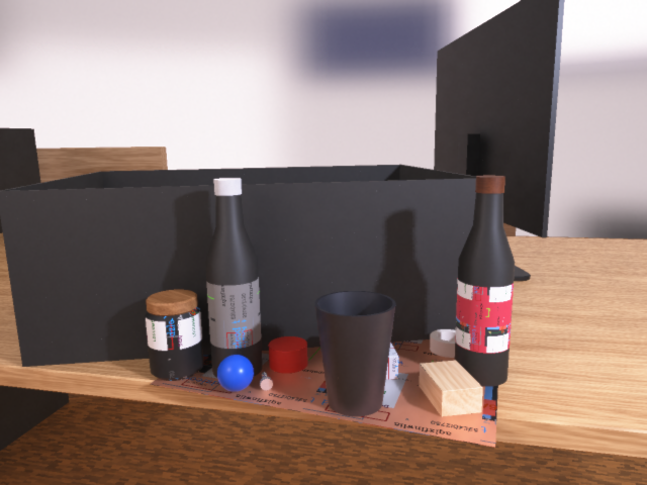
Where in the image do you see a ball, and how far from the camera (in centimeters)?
[235,373], 53.8 centimeters

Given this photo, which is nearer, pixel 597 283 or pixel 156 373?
pixel 156 373

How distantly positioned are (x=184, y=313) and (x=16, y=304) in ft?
0.72

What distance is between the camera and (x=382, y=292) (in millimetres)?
669

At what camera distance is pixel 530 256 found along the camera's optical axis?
1.17 metres

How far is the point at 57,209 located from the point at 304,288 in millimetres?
314

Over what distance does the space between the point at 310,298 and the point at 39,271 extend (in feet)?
1.09

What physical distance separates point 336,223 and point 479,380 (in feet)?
0.83

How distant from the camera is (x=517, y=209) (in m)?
0.83

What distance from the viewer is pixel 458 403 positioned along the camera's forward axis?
1.637 ft

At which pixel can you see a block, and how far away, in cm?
[450, 388], 49.9 cm

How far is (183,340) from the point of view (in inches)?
22.54

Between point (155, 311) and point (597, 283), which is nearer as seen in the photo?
point (155, 311)

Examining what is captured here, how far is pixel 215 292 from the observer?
0.56m

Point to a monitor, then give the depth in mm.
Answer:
(503,108), 875 mm

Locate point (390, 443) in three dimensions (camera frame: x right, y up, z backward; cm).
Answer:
(21.6, -64.6, -161.1)

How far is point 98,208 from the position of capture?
0.60 meters

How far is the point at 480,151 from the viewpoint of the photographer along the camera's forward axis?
0.99 m

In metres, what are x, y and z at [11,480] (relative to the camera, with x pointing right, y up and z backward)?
(-0.911, -0.695, -1.461)

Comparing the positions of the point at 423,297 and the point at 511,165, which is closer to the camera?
the point at 423,297
